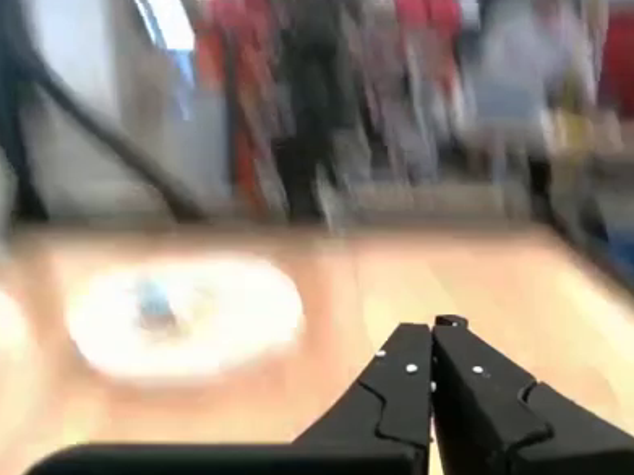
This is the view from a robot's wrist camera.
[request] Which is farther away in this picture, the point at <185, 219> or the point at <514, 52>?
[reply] The point at <514, 52> is more distant.
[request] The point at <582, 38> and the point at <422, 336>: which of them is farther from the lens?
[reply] The point at <582, 38>, by depth.
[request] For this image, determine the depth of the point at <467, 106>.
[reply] Roughly 220.8 cm.
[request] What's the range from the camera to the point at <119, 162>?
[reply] Somewhere near 71.0 cm.
